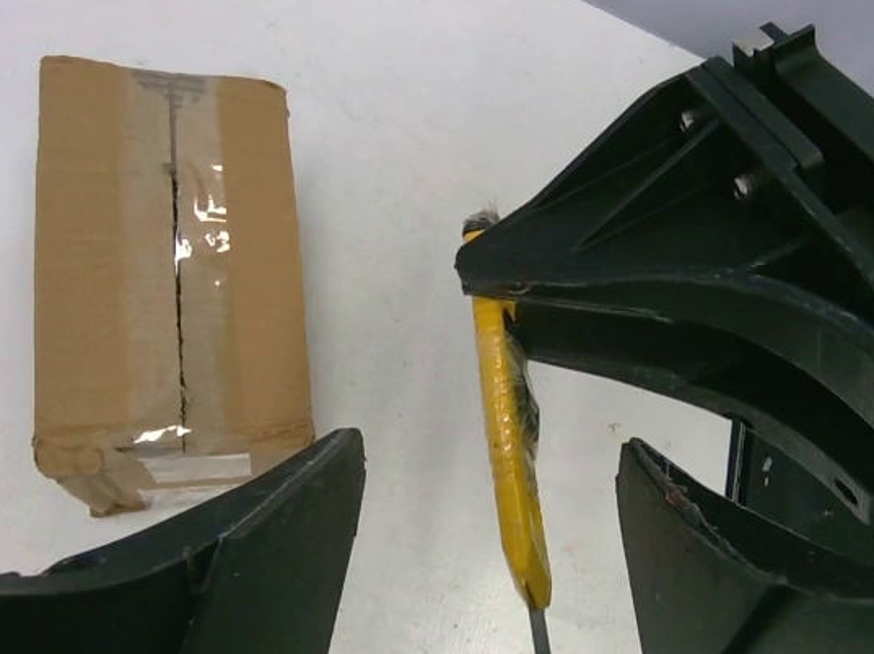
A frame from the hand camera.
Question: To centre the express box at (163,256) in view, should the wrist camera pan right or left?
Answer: Left.

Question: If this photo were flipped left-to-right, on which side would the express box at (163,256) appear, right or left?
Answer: Right.

